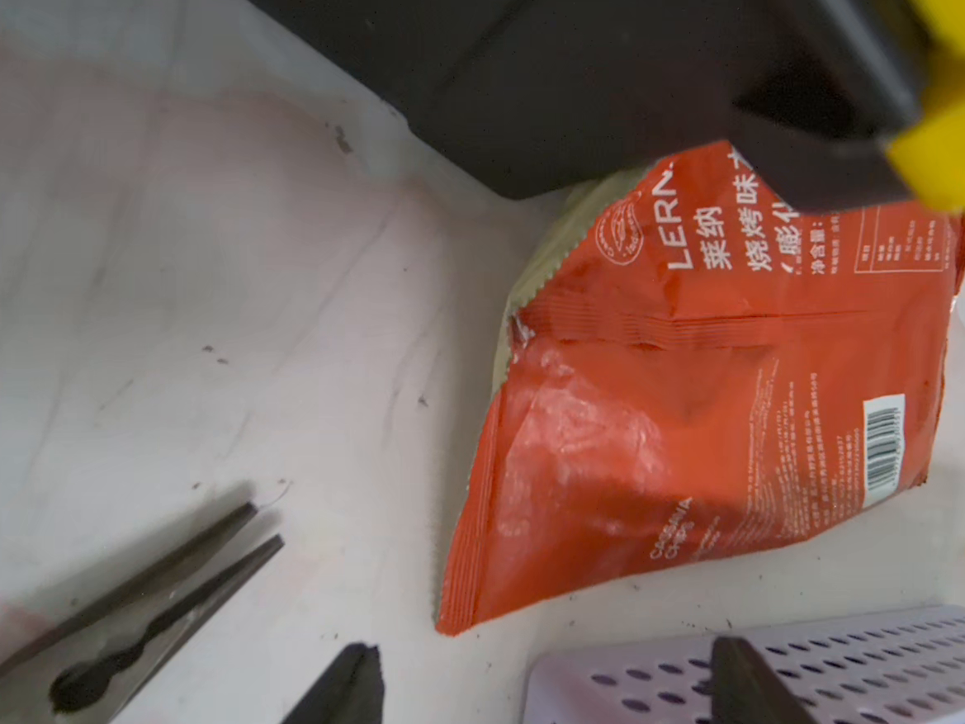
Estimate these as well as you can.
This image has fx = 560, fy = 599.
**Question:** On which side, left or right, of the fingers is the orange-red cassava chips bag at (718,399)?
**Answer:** right

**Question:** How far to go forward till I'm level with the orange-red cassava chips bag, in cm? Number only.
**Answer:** 9.8

